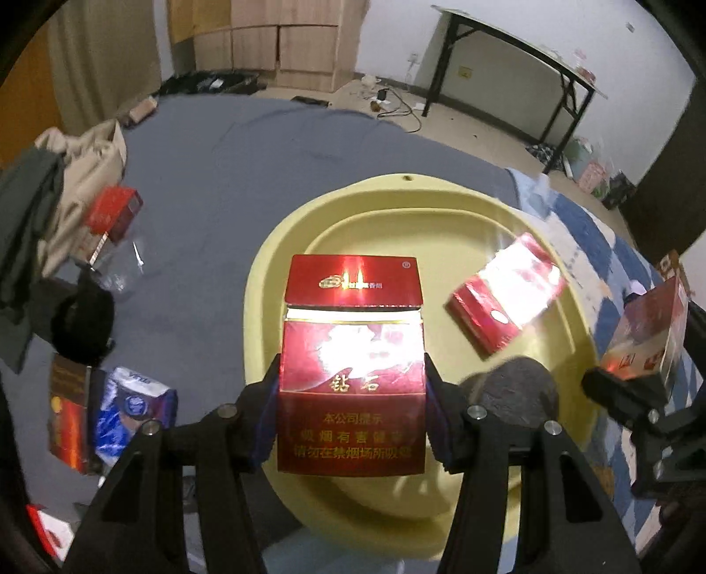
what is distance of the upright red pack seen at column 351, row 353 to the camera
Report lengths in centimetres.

9.0 cm

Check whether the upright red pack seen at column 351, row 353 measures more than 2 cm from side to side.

Yes

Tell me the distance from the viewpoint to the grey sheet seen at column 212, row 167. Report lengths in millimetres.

216 mm

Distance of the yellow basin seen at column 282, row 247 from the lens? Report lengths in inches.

6.1 in

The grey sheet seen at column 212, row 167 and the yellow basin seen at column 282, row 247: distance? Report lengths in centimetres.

14.4 cm

